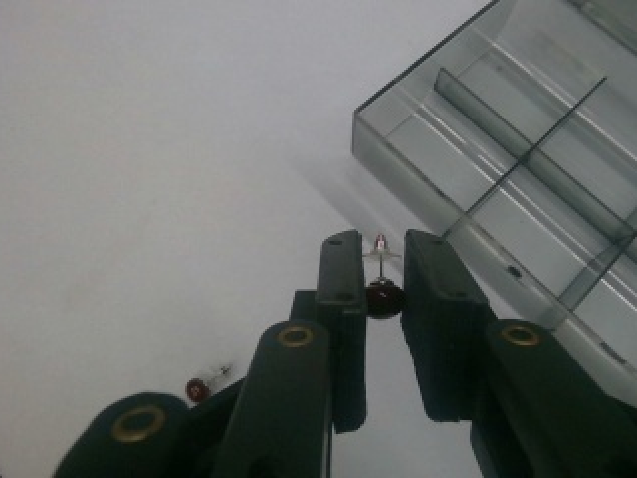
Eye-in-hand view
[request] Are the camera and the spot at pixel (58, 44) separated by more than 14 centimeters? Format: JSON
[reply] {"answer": true}
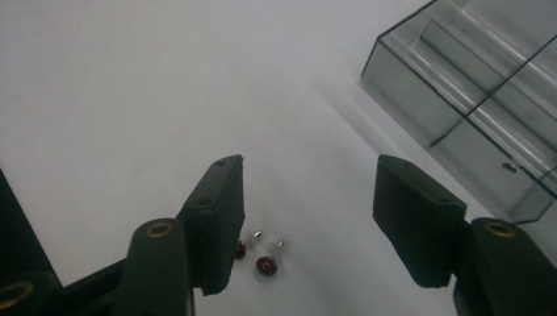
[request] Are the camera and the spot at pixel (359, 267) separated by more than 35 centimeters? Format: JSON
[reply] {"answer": false}
